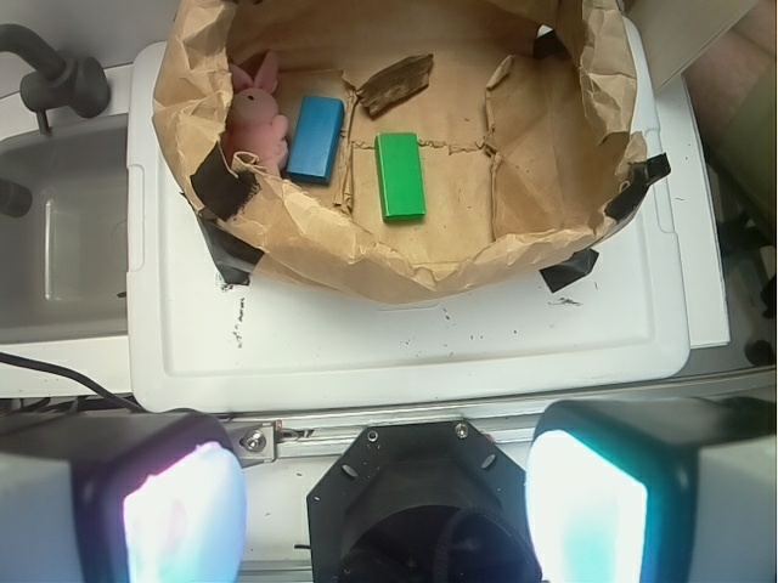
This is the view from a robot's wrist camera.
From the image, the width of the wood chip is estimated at 0.03 metres.
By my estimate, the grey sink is 0.32 metres from the camera.
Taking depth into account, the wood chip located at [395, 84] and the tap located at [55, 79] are 0.26 metres apart.
